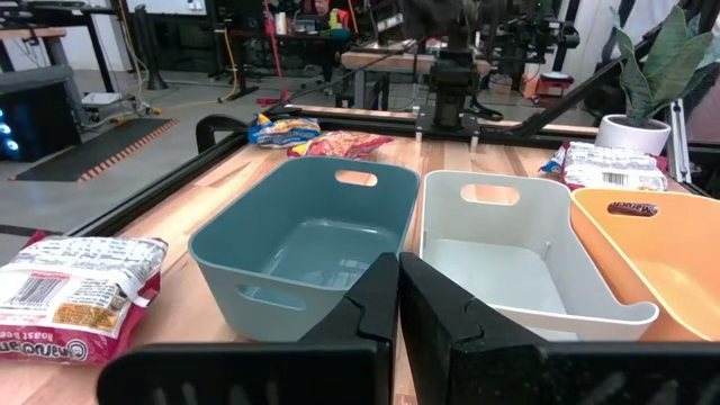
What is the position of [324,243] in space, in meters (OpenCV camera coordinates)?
(-0.042, 0.041, 0.399)

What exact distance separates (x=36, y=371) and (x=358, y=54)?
1.81 meters

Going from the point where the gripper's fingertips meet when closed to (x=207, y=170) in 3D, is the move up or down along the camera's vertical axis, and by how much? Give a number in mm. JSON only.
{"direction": "up", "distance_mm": 75}

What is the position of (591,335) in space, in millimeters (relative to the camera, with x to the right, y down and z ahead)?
(135, 77, 214)

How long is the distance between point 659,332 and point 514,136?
20.22 inches

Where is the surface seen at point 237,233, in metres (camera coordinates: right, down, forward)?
(-0.111, 0.024, 0.322)

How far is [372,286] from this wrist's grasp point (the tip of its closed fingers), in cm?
3.0

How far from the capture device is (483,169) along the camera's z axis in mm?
589

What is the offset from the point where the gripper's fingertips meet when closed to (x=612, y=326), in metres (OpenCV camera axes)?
(0.135, 0.051, 0.100)

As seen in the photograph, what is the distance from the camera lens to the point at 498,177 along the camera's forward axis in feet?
1.22

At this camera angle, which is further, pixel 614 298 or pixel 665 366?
pixel 614 298

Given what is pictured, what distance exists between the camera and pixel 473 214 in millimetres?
392

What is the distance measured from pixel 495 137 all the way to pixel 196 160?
1.735 ft

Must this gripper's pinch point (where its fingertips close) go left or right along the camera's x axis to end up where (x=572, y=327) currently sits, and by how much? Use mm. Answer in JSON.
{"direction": "right", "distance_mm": 112}

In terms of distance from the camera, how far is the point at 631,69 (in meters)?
0.55

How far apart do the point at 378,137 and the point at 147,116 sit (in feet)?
12.46

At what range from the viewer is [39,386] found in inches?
9.72

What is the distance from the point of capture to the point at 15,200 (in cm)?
218.3

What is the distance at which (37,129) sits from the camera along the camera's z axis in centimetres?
278.6

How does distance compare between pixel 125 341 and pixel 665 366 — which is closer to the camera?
pixel 665 366

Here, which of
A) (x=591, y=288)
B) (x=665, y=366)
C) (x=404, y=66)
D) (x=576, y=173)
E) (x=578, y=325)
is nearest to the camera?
(x=665, y=366)

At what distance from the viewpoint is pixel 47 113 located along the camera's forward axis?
9.360 ft

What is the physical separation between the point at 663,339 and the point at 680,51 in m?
0.47

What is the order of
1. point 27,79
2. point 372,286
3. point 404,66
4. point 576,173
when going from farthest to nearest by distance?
point 27,79 > point 404,66 > point 576,173 > point 372,286

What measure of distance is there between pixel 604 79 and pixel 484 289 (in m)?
0.48

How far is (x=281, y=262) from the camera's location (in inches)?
14.59
